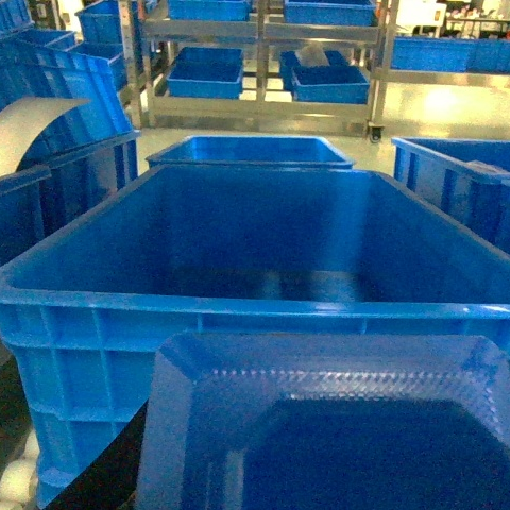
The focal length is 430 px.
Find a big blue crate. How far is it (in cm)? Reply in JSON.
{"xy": [362, 234], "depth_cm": 62.0}
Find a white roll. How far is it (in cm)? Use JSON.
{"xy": [18, 480], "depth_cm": 30.8}
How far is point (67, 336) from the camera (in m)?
0.22
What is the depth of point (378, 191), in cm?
57.4
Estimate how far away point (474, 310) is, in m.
0.22
